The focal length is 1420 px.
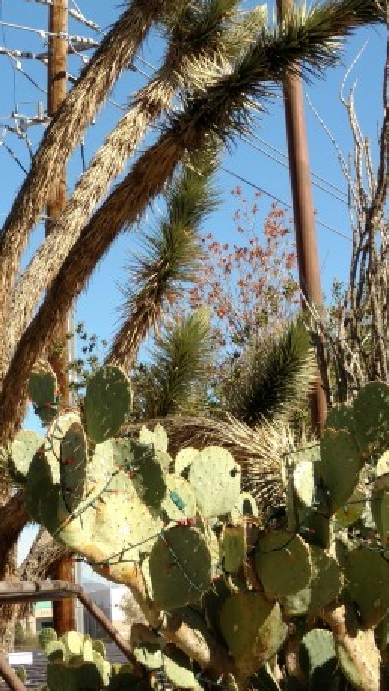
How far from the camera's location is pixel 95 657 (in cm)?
542

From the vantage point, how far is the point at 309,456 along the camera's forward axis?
7.29 metres

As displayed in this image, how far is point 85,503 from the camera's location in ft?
13.4

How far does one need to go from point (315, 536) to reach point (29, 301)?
26.4 feet

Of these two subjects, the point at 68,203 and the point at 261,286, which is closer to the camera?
the point at 68,203

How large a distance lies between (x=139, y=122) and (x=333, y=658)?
755 centimetres

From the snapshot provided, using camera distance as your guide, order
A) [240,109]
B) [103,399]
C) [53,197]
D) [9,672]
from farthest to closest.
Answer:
[53,197]
[240,109]
[9,672]
[103,399]

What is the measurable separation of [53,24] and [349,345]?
10413 mm

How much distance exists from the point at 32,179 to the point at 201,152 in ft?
4.94

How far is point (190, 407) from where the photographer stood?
13.7m

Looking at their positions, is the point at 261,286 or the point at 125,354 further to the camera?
the point at 261,286

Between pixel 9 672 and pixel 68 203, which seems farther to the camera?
pixel 68 203

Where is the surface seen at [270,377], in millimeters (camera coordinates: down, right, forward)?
(292, 705, 13234)

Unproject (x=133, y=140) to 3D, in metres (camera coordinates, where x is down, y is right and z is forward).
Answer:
(-1.72, -0.51, 11.80)

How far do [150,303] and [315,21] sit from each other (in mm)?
3203

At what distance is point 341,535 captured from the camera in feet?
15.4

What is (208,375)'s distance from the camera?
14902 mm

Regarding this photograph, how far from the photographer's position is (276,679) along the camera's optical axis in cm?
481

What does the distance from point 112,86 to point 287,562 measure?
8637 mm

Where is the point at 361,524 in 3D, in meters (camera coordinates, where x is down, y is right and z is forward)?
(0.60, 0.56, 4.80)

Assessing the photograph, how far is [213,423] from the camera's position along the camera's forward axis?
12.0 m

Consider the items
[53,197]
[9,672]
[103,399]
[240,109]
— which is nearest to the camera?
[103,399]

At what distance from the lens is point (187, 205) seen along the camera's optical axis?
13.3 meters
